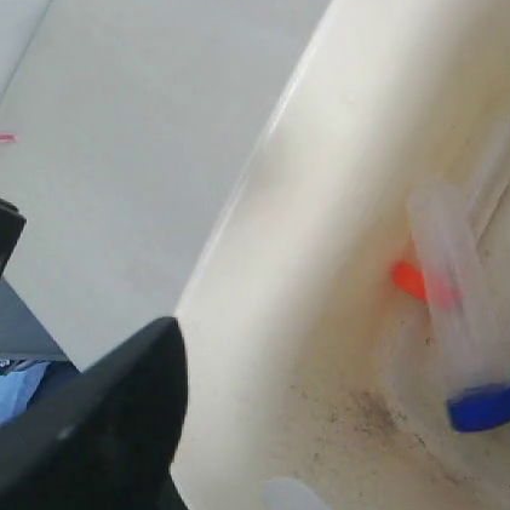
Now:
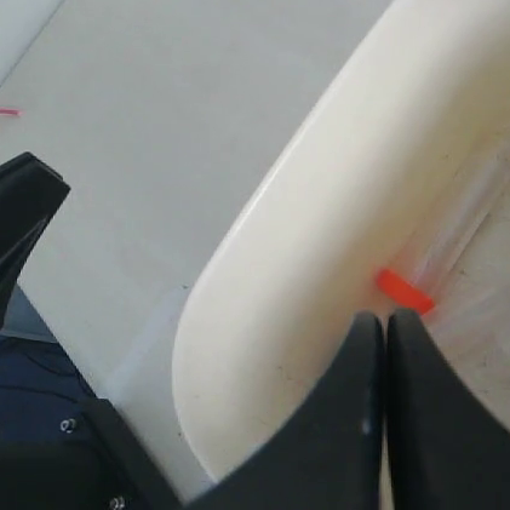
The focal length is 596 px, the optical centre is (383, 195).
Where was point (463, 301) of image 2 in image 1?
[490, 286]
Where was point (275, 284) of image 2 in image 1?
[271, 297]
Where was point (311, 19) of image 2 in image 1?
out of view
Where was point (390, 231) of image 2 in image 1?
[399, 219]
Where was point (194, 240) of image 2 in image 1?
[200, 249]
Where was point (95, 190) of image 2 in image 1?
[96, 208]
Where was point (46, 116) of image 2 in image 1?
[41, 136]
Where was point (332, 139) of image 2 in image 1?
[311, 126]
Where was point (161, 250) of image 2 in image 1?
[168, 263]
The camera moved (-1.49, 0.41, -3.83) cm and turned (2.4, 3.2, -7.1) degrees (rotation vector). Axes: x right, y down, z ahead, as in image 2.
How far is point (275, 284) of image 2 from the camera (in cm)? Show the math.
Match in image 1: (271, 297)
Lens distortion: small
Corrected for the turn = (271, 297) rotated by (-2.4, -3.2, 7.1) degrees = (222, 307)
Shift in x = 222 − 275 = -53 px
Pixels from centre = 222 − 383 = -161 px
Depth = (focal length × move right − pixels from centre × move ahead) / shift = (596 × (-1.49) − (-161) × (-3.83)) / (-53) = (-888.04 − 616.63) / (-53) = -1504.67 / (-53) = 28.4 cm
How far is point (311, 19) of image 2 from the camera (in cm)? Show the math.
Match in image 1: out of view, so can't triangulate
Depth ≈ 49.0 cm
